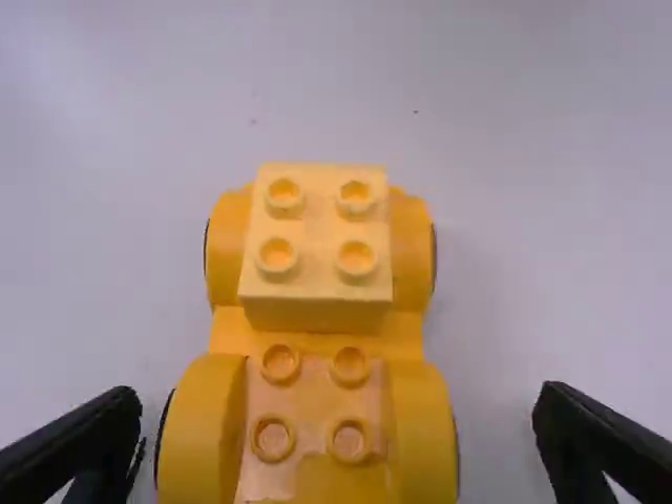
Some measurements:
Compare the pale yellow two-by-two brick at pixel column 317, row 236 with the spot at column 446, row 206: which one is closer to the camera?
the pale yellow two-by-two brick at pixel column 317, row 236
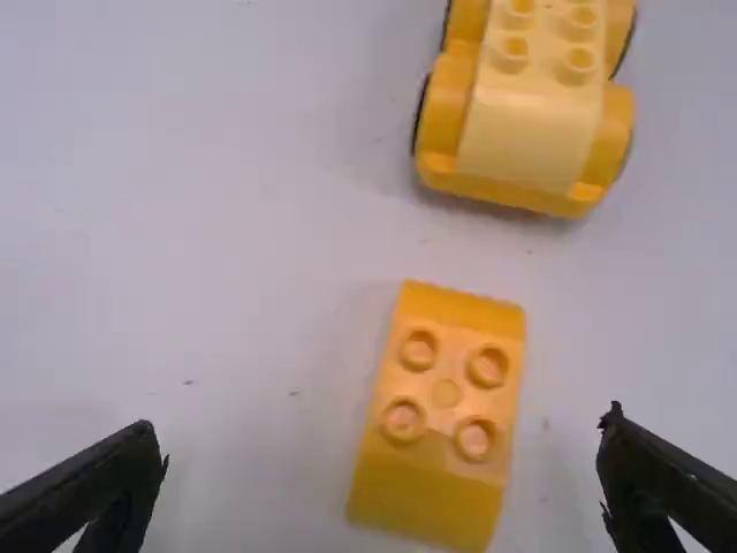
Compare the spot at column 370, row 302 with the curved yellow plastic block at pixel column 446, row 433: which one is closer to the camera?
the curved yellow plastic block at pixel column 446, row 433
